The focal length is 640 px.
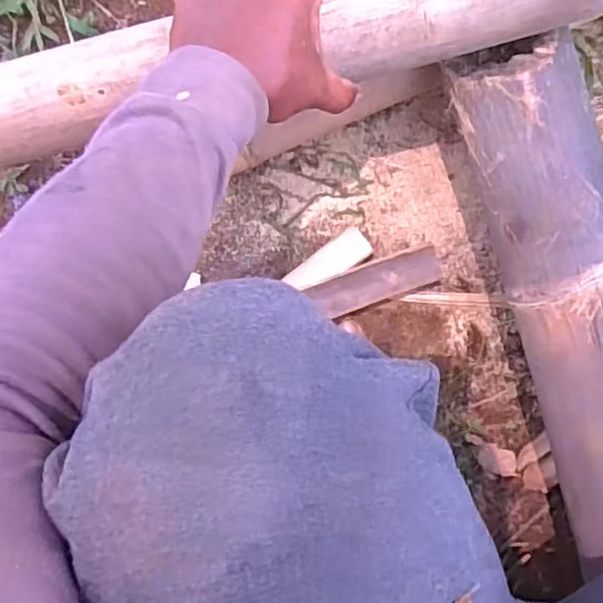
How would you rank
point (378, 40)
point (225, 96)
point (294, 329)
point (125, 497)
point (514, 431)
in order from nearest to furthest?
point (125, 497) < point (294, 329) < point (225, 96) < point (378, 40) < point (514, 431)

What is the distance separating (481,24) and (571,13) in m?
0.063

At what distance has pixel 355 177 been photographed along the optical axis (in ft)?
1.948

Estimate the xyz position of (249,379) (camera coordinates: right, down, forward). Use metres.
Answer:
(-0.016, 0.024, 0.202)

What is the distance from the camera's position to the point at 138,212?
0.306 m

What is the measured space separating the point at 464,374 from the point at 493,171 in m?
0.207

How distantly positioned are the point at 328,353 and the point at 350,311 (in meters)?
0.355

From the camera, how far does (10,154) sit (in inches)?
18.90

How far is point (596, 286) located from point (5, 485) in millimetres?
384

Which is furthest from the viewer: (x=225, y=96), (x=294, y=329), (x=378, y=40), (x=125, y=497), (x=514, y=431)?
(x=514, y=431)

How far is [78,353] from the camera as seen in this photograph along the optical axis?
0.889 feet

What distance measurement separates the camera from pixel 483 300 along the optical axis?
23.03 inches

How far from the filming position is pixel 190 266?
0.334 meters

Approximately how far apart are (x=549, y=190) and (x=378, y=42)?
0.527ft

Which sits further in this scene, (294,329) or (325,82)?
(325,82)

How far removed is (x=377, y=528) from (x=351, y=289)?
1.188ft

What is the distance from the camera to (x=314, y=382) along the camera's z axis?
204 millimetres

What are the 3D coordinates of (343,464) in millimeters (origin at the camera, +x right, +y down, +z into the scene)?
(13, 50, 203)

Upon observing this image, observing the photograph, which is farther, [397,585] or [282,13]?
[282,13]

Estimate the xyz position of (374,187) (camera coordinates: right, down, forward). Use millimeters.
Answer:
(70, -108, 593)

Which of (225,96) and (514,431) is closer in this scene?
(225,96)

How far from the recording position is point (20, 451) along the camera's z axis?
231 mm

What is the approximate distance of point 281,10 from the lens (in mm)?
368
